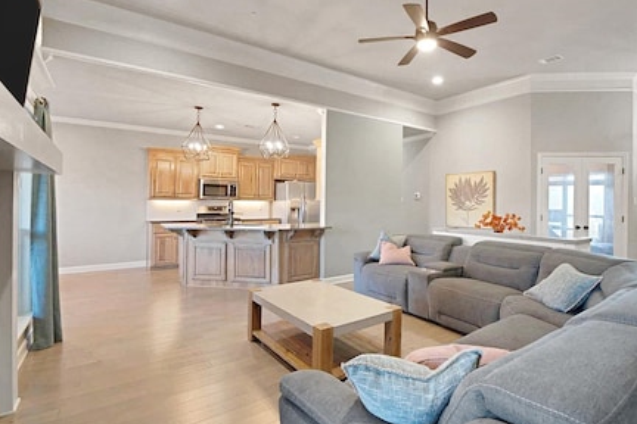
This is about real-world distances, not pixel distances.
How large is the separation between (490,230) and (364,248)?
2.11 metres

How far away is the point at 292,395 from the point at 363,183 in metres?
4.81

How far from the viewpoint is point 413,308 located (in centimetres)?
397

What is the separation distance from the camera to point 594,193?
5041mm

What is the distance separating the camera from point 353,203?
5.93 m

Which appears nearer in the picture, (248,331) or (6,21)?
(6,21)

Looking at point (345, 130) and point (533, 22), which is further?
point (345, 130)

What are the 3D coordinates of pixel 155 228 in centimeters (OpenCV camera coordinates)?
(-310, 32, 775)

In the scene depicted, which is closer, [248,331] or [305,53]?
[248,331]

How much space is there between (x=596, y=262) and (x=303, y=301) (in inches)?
96.8

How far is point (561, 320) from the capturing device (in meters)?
2.47

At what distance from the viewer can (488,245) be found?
3.79m

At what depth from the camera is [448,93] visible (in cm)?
629

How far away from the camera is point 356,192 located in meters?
5.93

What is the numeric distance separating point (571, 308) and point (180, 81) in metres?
4.98

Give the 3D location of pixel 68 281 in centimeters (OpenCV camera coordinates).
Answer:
(-380, 108, 635)

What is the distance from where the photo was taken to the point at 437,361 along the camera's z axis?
1.45m

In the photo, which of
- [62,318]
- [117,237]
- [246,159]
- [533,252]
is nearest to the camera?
[533,252]

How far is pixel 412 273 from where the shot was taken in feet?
13.2

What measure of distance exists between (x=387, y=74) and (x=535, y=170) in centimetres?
269

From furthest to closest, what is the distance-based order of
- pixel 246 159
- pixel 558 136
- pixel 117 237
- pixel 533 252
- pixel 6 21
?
pixel 246 159 → pixel 117 237 → pixel 558 136 → pixel 533 252 → pixel 6 21

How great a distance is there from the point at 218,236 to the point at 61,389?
3.04 meters

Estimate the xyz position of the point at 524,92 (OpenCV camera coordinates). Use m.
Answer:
(3.18, -1.85, 5.31)
